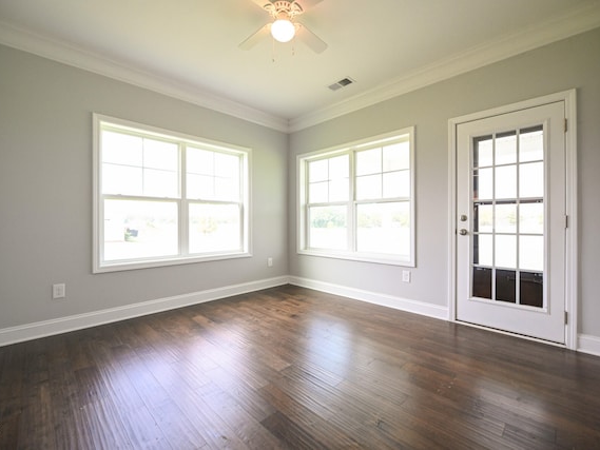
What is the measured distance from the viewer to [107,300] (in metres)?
2.79

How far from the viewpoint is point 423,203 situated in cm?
305

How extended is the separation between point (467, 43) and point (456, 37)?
0.59 feet

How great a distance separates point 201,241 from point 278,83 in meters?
2.24

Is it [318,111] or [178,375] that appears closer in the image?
[178,375]

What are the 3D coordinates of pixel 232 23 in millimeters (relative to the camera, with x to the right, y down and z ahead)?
(-564, -1676, 2250)

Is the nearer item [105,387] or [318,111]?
[105,387]

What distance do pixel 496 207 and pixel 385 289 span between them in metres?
1.48

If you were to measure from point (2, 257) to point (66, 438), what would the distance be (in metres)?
1.86

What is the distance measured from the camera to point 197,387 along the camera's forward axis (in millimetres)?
1726

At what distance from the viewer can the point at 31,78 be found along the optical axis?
7.85 ft

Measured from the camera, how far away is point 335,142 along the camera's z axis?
153 inches

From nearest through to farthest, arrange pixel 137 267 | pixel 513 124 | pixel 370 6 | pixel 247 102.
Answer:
pixel 370 6 < pixel 513 124 < pixel 137 267 < pixel 247 102

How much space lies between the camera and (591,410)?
1513mm

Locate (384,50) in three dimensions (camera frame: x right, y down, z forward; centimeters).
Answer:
(81, -168, 261)

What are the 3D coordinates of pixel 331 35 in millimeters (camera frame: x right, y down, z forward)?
(277, -1678, 2397)

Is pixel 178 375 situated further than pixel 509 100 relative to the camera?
No

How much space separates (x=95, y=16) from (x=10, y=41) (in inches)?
32.9

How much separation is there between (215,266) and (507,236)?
3.32 m

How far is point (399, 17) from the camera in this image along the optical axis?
219 cm

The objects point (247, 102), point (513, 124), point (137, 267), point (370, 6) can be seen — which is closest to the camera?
point (370, 6)

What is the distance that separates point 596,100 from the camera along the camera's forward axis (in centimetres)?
214

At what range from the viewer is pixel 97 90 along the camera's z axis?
2.73 m
